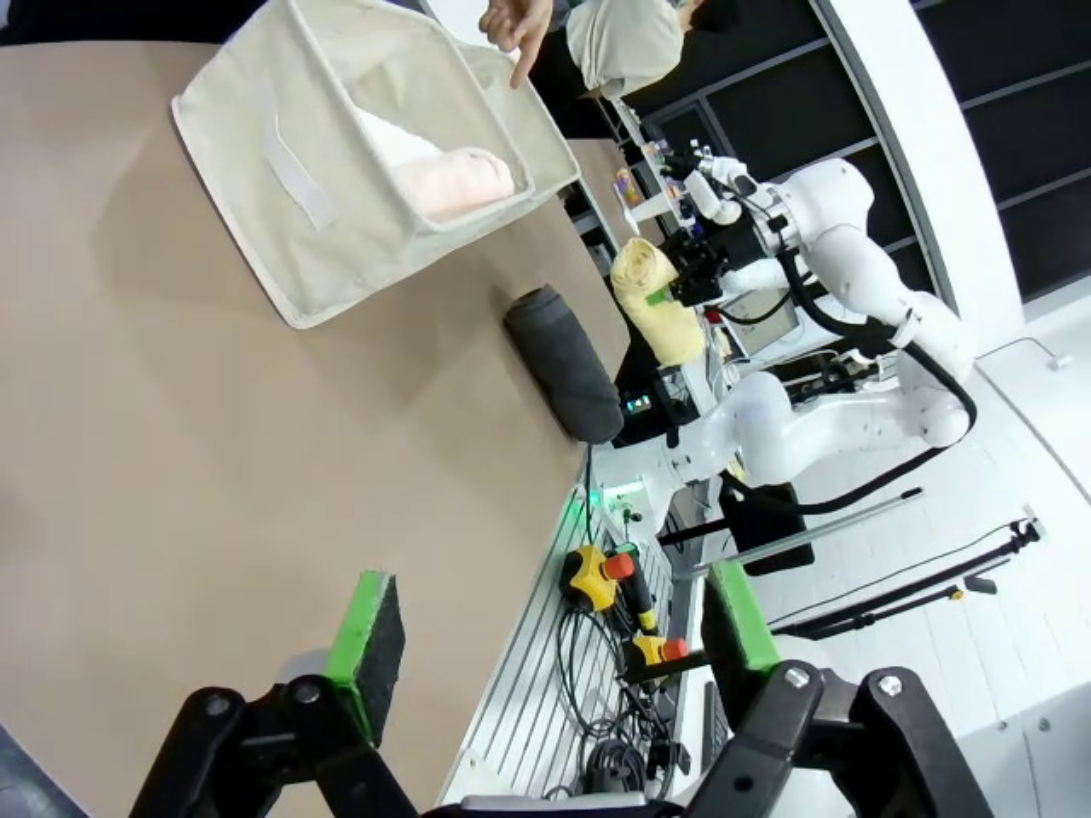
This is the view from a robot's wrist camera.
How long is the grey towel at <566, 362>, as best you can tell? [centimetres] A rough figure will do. 21 cm
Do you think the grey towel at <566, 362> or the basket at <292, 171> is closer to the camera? The basket
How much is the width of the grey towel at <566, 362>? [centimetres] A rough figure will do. 8 cm
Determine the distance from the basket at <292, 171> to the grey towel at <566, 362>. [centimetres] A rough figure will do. 42 cm
